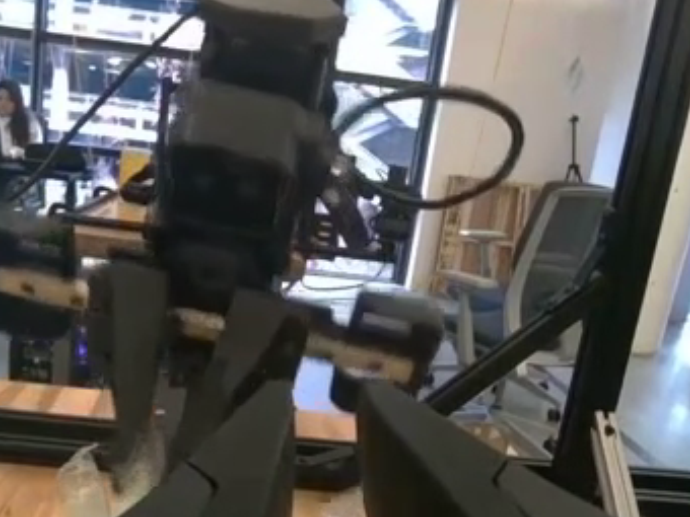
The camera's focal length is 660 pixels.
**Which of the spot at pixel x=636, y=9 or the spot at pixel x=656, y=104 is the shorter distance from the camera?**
the spot at pixel x=656, y=104

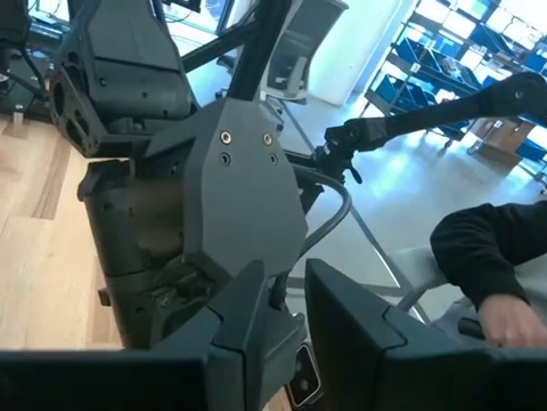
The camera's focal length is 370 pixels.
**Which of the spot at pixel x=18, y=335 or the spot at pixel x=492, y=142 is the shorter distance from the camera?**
the spot at pixel x=18, y=335

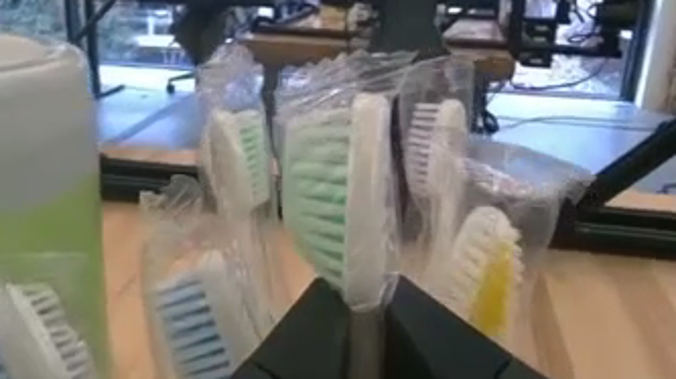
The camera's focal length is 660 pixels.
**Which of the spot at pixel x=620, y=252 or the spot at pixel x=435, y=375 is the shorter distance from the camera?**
the spot at pixel x=435, y=375

